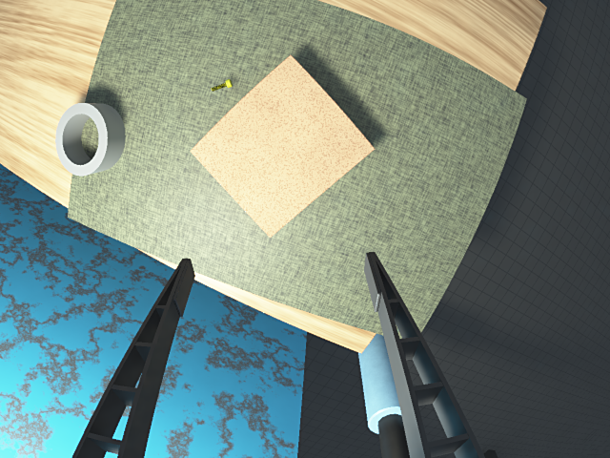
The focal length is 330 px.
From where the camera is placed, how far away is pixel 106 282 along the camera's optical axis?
2.380 feet

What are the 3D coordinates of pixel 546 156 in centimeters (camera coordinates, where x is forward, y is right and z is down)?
(96.7, 90.2, -26.7)

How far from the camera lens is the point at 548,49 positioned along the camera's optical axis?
0.84 metres

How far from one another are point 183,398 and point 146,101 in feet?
1.77

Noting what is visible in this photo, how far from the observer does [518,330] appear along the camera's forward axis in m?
1.19

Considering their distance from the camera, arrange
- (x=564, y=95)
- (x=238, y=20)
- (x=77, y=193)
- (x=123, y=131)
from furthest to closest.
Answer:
1. (x=564, y=95)
2. (x=77, y=193)
3. (x=123, y=131)
4. (x=238, y=20)

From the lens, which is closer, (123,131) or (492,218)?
(123,131)

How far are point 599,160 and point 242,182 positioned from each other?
1429 mm

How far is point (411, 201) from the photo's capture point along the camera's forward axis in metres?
0.44

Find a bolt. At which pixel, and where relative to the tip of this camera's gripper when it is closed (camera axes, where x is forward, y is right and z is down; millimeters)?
[221, 86], offset (254, -98, -204)

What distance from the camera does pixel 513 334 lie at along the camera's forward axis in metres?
1.19

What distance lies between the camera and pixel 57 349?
1.571ft

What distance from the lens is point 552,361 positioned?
1.24 metres

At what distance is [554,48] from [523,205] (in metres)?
0.63

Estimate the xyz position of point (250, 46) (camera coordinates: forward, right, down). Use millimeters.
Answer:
(385, -72, -243)

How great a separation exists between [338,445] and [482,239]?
122.7 centimetres

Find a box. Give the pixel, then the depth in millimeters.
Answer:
[281, 146], 387 millimeters

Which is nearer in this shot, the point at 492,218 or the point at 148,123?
the point at 148,123

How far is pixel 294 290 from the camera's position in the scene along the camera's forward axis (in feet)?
1.60
